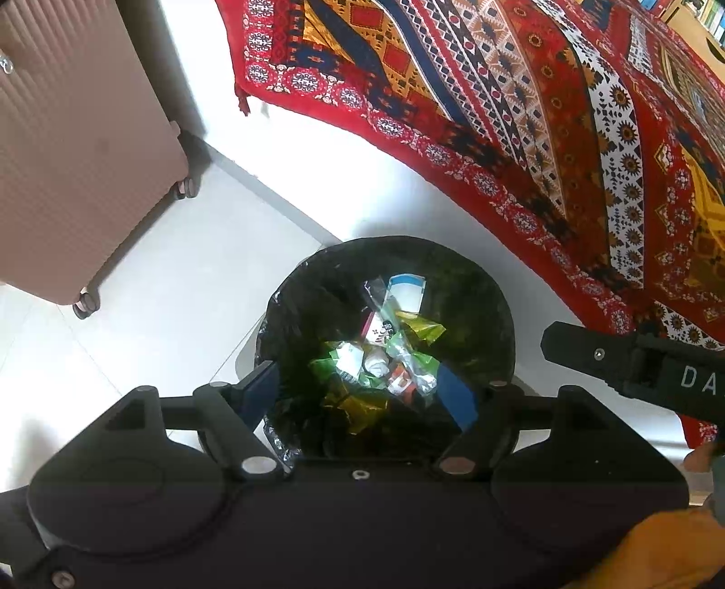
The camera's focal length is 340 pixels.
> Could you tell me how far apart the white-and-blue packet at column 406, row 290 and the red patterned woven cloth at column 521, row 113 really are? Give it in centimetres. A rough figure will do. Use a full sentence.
The white-and-blue packet at column 406, row 290 and the red patterned woven cloth at column 521, row 113 are 31 centimetres apart.
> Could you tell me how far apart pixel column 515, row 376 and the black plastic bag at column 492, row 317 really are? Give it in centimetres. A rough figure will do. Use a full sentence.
Pixel column 515, row 376 and the black plastic bag at column 492, row 317 are 37 centimetres apart.
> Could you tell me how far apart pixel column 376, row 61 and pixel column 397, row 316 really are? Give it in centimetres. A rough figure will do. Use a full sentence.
Pixel column 376, row 61 and pixel column 397, row 316 are 34 centimetres apart.
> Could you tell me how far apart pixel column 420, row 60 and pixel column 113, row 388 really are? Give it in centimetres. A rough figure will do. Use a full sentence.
Pixel column 420, row 60 and pixel column 113, row 388 are 87 centimetres apart.
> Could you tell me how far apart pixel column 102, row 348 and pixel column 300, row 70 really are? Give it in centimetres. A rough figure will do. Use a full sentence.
Pixel column 102, row 348 and pixel column 300, row 70 are 78 centimetres apart.
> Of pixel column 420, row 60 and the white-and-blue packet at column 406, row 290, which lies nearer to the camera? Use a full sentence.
Between pixel column 420, row 60 and the white-and-blue packet at column 406, row 290, the one that comes first in depth is pixel column 420, row 60.
